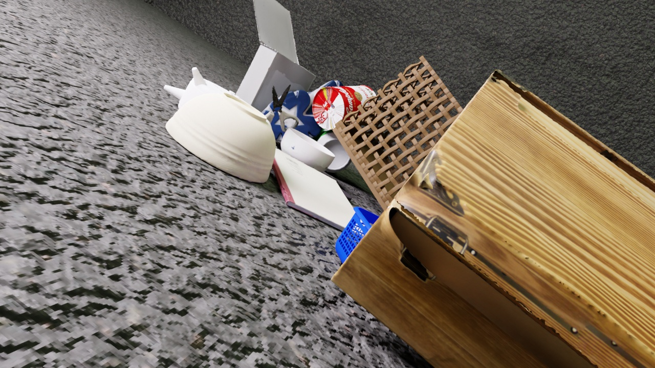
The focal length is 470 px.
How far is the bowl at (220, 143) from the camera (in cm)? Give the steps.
Edge pixels: (174, 112), (269, 174)
Actual size ≈ 15.1 cm
Apparent size = √((269 - 174)² + (174 - 112)²) = 113 px
Depth = focal length · actual size / apparent size = 470 · 15.1 / 113 = 62.8 cm
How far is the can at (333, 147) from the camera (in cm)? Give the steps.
Edge pixels: (326, 132), (338, 170)
Actual size ≈ 8.9 cm
Apparent size = √((338 - 326)² + (170 - 132)²) = 40 px
Depth = focal length · actual size / apparent size = 470 · 8.9 / 40 = 104.6 cm
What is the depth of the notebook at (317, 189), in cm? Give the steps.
Edge pixels: (272, 168), (353, 212)
Actual size ≈ 14.0 cm
Apparent size = √((353 - 272)² + (212 - 168)²) = 92 px
Depth = focal length · actual size / apparent size = 470 · 14.0 / 92 = 71.5 cm
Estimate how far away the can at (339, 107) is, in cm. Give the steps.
Edge pixels: (318, 125), (367, 86)
Actual size ≈ 13.1 cm
Apparent size = √((367 - 318)² + (125 - 86)²) = 63 px
Depth = focal length · actual size / apparent size = 470 · 13.1 / 63 = 97.7 cm
